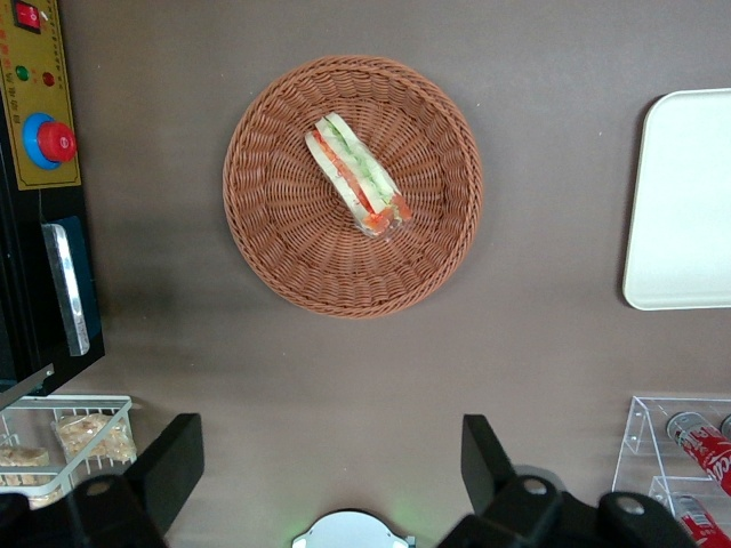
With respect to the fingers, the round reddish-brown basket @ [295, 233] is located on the left.
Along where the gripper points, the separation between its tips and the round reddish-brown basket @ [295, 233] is 16.1 inches.
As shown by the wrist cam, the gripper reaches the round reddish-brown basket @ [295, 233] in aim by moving up.
